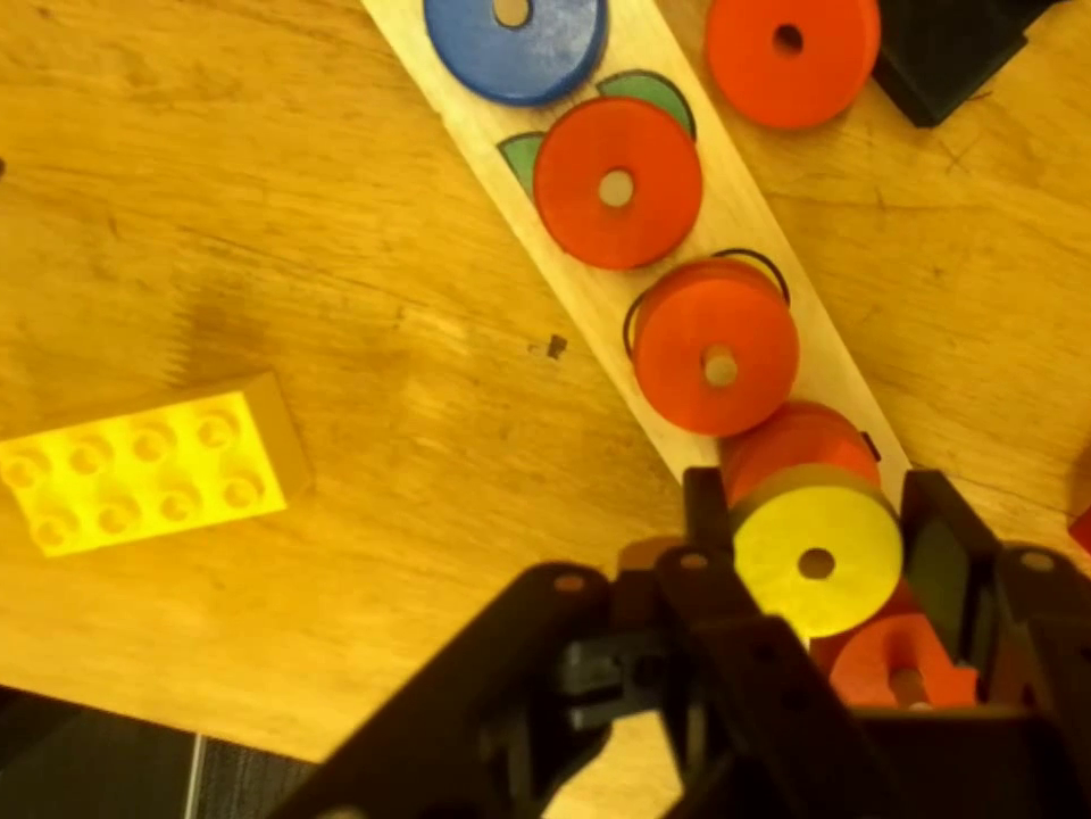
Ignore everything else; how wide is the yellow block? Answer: 3.1 cm.
